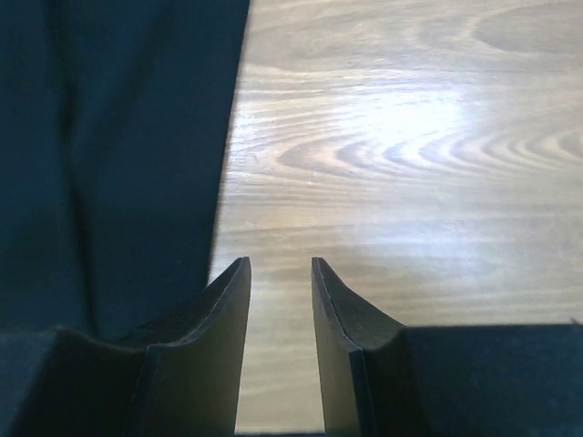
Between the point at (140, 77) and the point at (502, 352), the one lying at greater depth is the point at (140, 77).
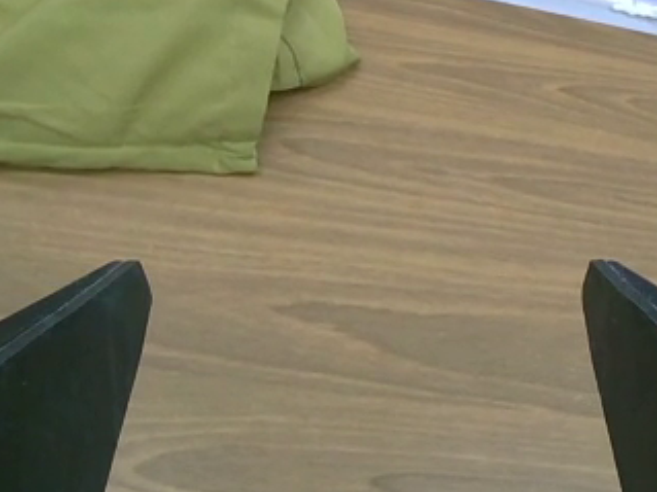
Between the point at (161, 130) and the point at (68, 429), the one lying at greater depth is the point at (161, 130).
